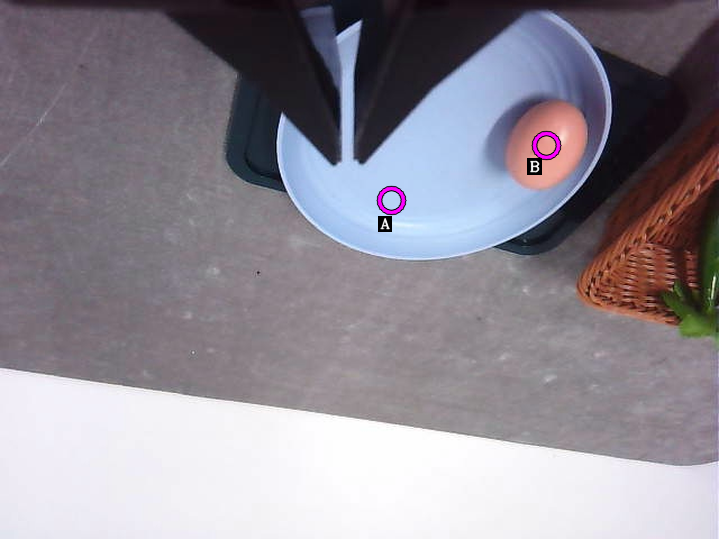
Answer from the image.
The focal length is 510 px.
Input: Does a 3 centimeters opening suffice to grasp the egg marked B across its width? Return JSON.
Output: {"answer": false}
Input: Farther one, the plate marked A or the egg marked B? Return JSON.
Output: {"answer": "plate"}
